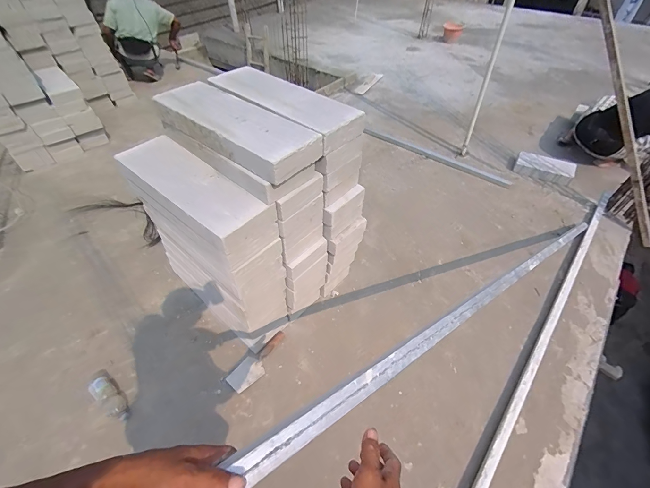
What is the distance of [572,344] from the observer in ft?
4.860

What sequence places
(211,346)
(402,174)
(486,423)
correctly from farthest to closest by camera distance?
1. (402,174)
2. (211,346)
3. (486,423)

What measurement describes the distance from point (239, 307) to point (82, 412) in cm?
75.6

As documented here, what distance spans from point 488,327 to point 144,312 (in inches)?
65.42

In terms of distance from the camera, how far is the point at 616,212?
2052 mm

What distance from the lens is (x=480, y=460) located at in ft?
3.859

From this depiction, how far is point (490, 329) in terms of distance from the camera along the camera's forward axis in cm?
149.4

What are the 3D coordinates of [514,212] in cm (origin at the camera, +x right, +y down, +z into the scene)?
(120.4, -20.2, 204.2)

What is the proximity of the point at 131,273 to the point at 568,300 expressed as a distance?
7.595ft

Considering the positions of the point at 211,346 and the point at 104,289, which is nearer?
the point at 211,346

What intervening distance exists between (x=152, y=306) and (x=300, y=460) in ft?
3.305

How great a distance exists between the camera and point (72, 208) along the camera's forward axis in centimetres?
210.4

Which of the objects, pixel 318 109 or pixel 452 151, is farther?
pixel 452 151

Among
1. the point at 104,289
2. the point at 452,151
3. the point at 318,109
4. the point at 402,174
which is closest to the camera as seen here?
the point at 318,109

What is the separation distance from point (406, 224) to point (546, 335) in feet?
2.928

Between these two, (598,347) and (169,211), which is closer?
(169,211)

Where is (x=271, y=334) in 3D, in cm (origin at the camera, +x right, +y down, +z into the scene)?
(-24.3, 40.8, 142.4)

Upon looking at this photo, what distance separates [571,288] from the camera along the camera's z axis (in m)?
1.663

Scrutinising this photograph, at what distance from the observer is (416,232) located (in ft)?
6.348

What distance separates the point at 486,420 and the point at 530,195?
1.542m

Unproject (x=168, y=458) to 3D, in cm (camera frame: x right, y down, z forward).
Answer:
(-17.2, 23.6, 34.4)

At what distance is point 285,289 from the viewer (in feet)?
4.190

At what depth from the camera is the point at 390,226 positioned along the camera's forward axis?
6.344 ft
